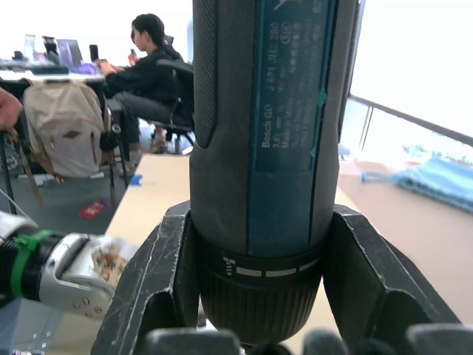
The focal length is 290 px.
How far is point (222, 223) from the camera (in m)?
0.068
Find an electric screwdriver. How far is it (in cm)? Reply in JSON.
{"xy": [273, 58], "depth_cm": 5.6}
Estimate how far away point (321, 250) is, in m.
0.076
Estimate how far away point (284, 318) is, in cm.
7.7
